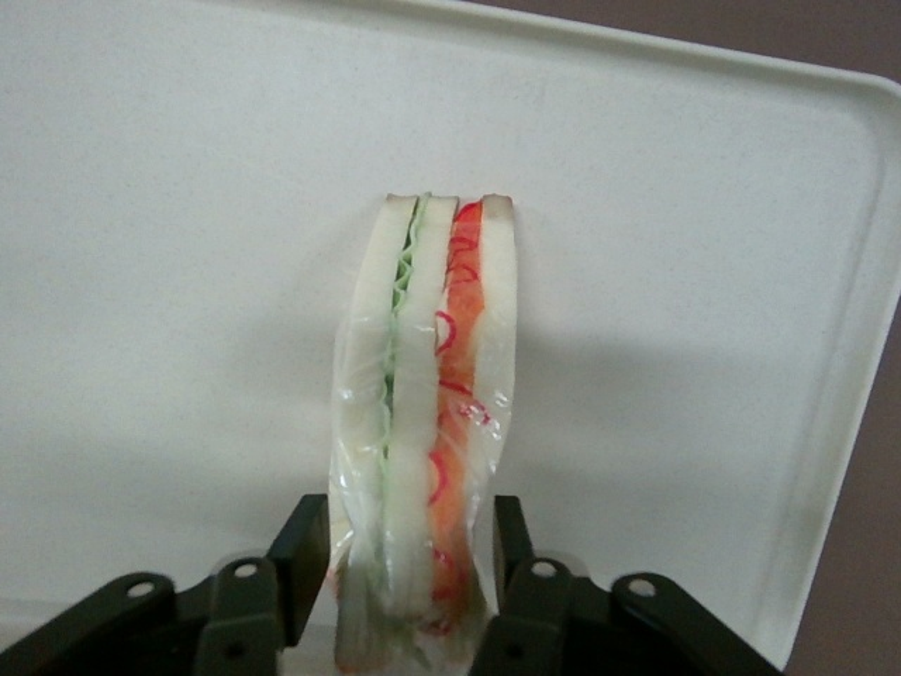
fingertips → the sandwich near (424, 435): 0.033 m
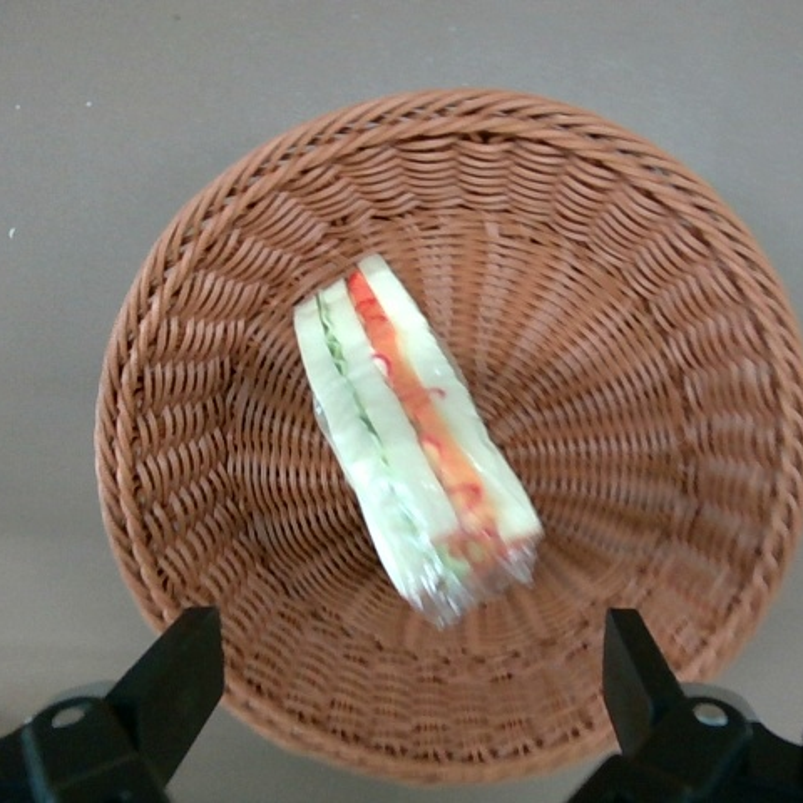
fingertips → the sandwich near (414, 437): 0.068 m
